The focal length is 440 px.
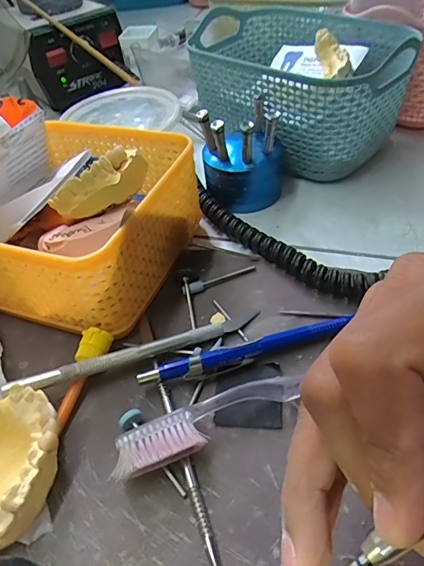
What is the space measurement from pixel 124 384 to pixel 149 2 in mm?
836

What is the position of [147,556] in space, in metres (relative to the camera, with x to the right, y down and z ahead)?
(-0.026, 0.109, 0.176)

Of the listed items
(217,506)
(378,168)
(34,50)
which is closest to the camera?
(217,506)

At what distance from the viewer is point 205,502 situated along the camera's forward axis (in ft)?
0.62

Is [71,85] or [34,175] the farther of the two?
[71,85]

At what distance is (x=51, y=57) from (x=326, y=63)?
0.909 feet

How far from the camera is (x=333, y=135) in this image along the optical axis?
310mm

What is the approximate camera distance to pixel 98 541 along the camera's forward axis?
0.18m

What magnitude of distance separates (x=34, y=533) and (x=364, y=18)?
41.5 cm

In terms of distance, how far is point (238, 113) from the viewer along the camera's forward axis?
0.35m

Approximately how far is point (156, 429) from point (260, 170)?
19.6 centimetres

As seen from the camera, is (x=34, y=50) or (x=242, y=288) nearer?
(x=242, y=288)

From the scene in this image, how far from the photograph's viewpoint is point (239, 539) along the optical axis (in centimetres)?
17.7

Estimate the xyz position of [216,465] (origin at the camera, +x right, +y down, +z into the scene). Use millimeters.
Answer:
(2, 82, 199)

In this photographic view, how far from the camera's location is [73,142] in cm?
32.9

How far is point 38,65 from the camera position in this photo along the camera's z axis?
44.9 centimetres

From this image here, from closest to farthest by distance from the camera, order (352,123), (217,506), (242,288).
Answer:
1. (217,506)
2. (242,288)
3. (352,123)

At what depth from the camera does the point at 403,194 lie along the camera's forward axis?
0.33 metres

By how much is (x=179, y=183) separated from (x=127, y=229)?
0.205 feet

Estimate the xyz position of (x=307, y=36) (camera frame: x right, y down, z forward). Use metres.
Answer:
(0.083, -0.215, 0.385)

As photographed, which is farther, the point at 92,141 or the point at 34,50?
the point at 34,50

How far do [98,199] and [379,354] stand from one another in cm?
20.1

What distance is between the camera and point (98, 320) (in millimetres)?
239
